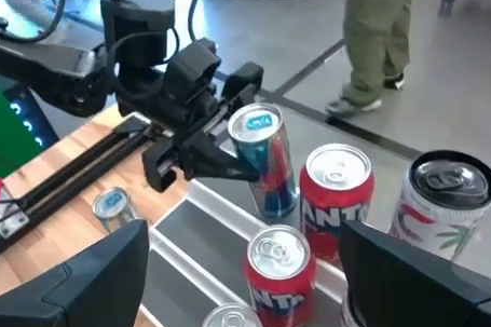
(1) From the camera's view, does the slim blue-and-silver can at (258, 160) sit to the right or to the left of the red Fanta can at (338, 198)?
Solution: Left
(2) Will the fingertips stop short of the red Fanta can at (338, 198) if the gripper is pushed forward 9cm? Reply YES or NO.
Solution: YES
